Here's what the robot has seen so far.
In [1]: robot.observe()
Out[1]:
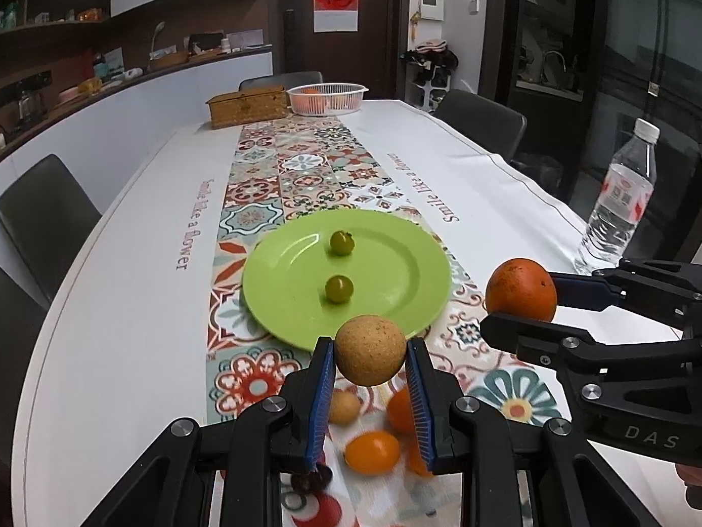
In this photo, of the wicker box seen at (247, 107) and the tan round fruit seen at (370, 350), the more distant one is the wicker box.
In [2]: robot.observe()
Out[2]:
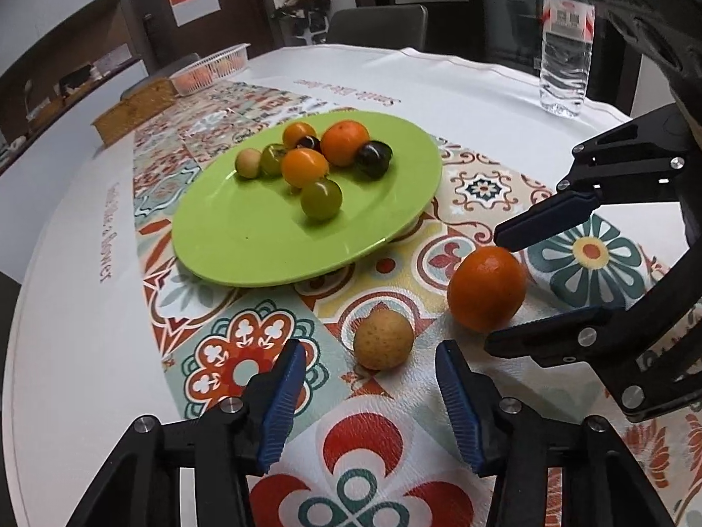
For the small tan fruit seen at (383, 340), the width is 0.026 metres.
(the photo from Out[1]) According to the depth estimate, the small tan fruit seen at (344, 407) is 0.206 metres from the camera.
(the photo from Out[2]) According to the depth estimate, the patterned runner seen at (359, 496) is 0.105 metres from the camera.
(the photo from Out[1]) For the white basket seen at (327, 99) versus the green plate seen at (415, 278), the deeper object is the white basket.
